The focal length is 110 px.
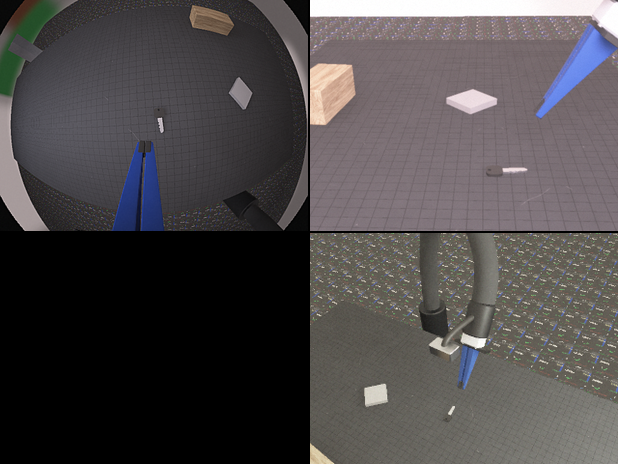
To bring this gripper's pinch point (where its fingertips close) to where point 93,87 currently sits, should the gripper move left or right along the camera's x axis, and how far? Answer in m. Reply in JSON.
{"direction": "left", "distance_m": 0.133}

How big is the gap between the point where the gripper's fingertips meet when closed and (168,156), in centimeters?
9.6

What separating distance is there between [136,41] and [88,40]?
0.17 metres

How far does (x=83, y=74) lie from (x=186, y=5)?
2.15 m

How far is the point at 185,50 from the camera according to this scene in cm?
21.5

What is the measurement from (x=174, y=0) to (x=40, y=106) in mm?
2425

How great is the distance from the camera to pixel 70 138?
21.1 centimetres

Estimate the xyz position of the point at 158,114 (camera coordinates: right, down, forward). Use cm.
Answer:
(0.8, -0.3, 20.1)

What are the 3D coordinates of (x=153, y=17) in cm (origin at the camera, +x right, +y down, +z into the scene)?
(-0.1, -29.6, 23.2)

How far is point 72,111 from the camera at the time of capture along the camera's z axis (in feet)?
0.71

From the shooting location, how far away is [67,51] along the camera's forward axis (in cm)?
24.2

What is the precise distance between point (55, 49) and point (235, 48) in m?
0.66

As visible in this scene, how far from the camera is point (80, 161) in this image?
0.20m

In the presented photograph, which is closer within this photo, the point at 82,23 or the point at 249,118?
the point at 249,118

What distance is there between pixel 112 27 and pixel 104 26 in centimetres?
3.6

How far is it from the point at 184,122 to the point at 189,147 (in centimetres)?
5.0

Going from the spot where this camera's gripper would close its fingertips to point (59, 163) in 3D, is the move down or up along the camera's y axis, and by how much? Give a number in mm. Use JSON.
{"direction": "down", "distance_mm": 108}

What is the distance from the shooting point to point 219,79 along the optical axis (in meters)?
0.20

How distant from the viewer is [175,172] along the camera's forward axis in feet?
0.63

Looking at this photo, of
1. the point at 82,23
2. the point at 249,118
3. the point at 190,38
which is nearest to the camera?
the point at 249,118

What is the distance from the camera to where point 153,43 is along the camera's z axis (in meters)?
0.22

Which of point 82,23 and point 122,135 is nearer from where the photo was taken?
point 122,135

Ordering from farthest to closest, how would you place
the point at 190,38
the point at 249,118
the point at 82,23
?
the point at 82,23, the point at 190,38, the point at 249,118

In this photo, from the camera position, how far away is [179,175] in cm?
19.1

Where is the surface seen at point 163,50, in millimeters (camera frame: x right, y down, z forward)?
(21, -149, 217)

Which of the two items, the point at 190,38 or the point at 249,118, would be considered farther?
the point at 190,38

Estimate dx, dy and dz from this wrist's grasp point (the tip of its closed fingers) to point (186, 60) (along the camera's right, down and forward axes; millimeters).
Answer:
(82, -155, 91)
